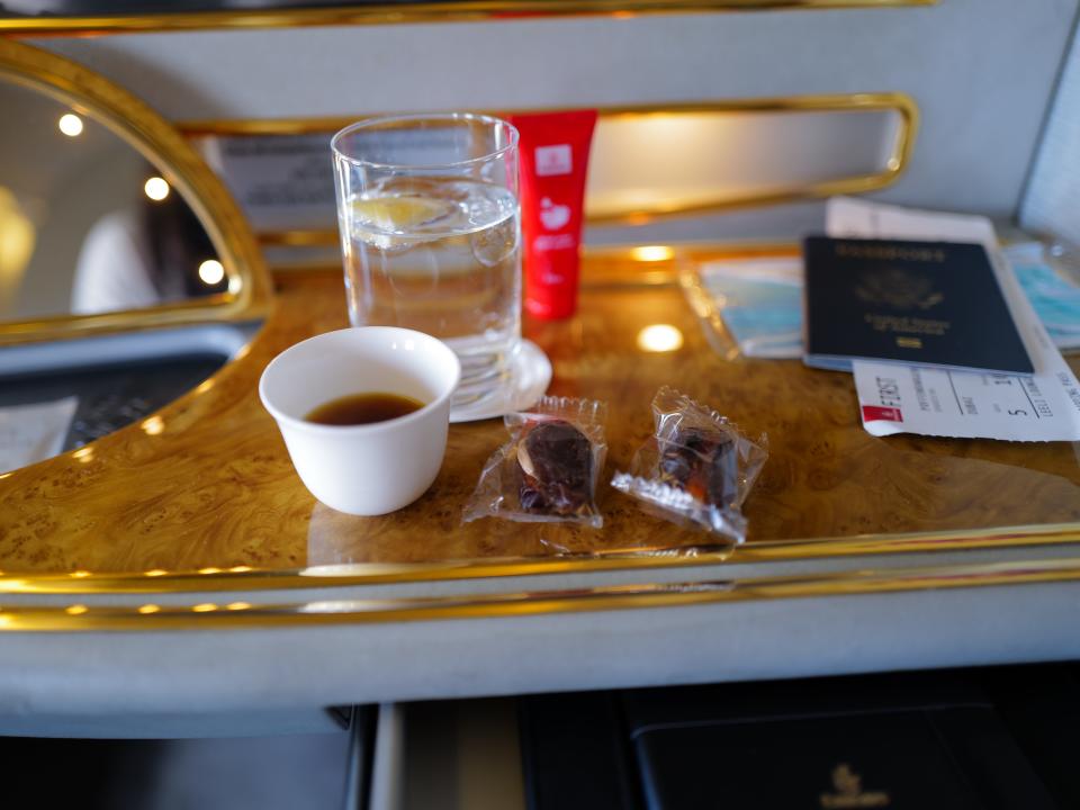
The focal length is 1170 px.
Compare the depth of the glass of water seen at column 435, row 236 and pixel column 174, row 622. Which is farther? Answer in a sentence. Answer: Ranking the glass of water seen at column 435, row 236 and pixel column 174, row 622 by depth, the farther comes out as the glass of water seen at column 435, row 236.
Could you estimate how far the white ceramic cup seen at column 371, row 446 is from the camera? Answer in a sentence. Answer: In this image, the depth of the white ceramic cup seen at column 371, row 446 is roughly 0.377 metres.
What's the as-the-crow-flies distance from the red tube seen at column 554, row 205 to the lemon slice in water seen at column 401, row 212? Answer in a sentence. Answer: Measured in 3D, the distance from the red tube seen at column 554, row 205 to the lemon slice in water seen at column 401, row 212 is 0.081 metres.
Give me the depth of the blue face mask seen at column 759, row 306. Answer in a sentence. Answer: The distance between the camera and the blue face mask seen at column 759, row 306 comes out to 0.512 metres.
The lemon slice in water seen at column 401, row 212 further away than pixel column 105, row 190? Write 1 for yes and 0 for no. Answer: 0
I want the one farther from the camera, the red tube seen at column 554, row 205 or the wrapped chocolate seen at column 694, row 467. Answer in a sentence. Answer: Of the red tube seen at column 554, row 205 and the wrapped chocolate seen at column 694, row 467, the one with the larger depth is the red tube.
